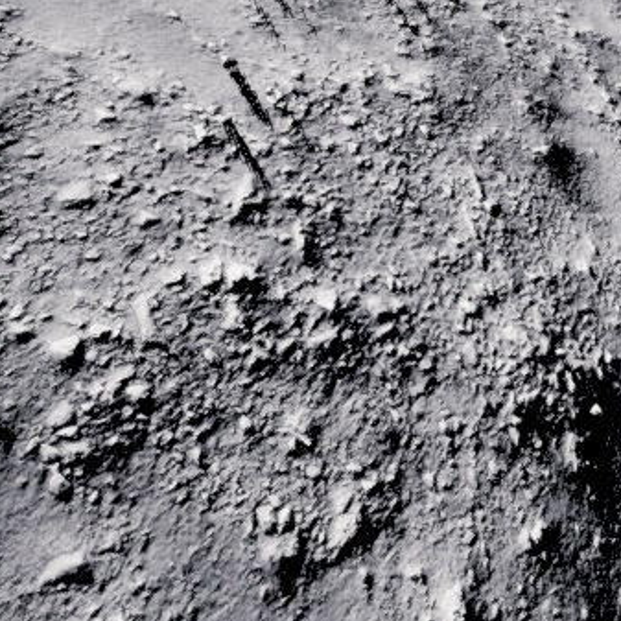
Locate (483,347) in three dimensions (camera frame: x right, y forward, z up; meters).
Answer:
(0.57, 2.11, -0.11)

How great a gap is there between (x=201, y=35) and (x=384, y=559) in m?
1.90

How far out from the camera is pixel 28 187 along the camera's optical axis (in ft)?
5.12

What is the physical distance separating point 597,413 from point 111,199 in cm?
175

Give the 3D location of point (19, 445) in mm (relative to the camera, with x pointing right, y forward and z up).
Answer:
(-666, 1321, -301)

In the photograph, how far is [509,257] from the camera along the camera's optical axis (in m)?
2.38

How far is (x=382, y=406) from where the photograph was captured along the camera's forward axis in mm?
1823

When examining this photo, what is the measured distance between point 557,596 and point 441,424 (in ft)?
1.74

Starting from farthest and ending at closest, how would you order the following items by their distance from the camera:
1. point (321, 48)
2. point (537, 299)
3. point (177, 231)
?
point (321, 48), point (537, 299), point (177, 231)

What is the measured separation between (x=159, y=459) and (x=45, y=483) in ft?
0.87

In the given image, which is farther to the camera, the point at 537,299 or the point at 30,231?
the point at 537,299

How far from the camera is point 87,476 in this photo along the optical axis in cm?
137

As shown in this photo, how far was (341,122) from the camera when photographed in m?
2.32

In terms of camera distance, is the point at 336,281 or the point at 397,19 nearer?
the point at 336,281

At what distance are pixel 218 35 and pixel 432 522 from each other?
1870 millimetres

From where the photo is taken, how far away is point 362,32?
272 centimetres

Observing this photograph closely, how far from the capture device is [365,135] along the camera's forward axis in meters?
2.34

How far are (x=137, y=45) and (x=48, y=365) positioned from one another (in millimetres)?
1248

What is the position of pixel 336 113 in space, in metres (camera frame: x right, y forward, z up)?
(0.10, 2.33, 0.80)

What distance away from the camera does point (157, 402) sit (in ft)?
4.95

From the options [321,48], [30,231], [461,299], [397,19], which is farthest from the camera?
[397,19]

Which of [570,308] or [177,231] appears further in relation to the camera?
[570,308]

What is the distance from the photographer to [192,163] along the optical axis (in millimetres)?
1861
